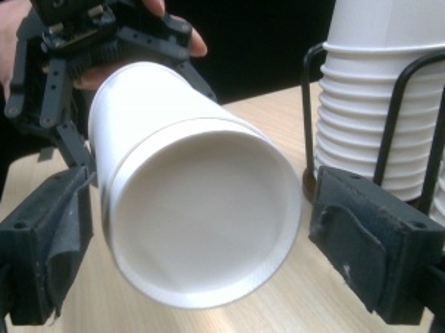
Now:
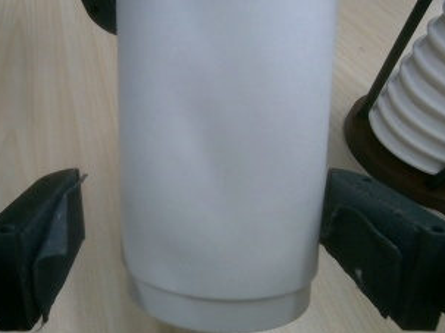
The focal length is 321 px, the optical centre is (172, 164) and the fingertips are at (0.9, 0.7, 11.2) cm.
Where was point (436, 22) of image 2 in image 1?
[322, 94]
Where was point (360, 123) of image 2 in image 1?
[311, 182]
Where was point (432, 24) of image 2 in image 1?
[321, 95]
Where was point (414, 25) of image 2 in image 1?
[311, 100]
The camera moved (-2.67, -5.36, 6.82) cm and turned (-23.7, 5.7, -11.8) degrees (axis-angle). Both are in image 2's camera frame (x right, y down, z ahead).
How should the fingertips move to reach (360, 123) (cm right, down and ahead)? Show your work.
Match in image 1: (311, 182)
Lens distortion: small
Corrected for the turn = (311, 182) rotated by (23.7, -5.7, 11.8) degrees = (287, 73)
Shift in x = 287 - 360 = -73 px
Pixels from centre = 287 - 172 = 115 px
Depth = (focal length · move right - pixels from centre · move ahead) / shift = (321 · (-2.67) - 115 · 6.82) / (-73) = (-857.07 - 784.3) / (-73) = -1641.37 / (-73) = 22.5 cm
Right of the camera = (x - centre x) · depth / focal length = (360 - 172) · 22.5 / 321 = 13.2 cm
Down from the camera = (y - centre y) · depth / focal length = (123 - 164) · 22.5 / 321 = -2.9 cm
From the fingertips = (right, down, depth) - fingertips = (13.2, -2.9, 22.5) - (0.9, 0.7, 11.2) = (12.3, -3.6, 11.3) cm
Would the fingertips close on that exact spot? no
